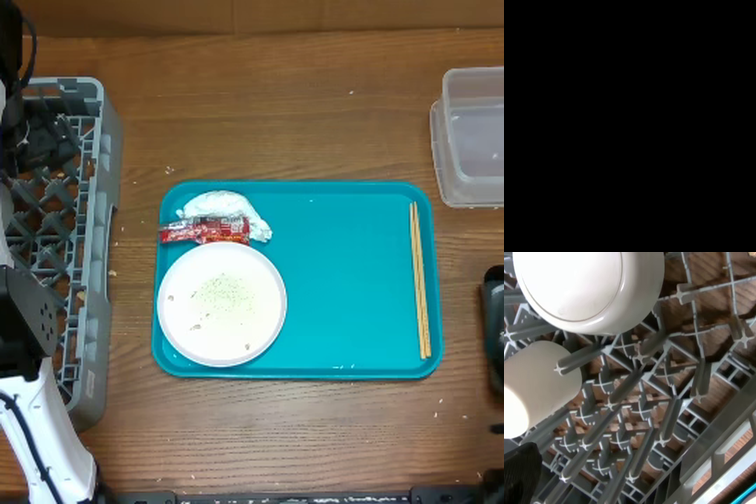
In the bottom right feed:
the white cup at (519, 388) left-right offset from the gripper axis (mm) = left 113
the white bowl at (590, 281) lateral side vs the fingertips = left
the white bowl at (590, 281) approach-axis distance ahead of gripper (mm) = 107
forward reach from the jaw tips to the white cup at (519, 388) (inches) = 4
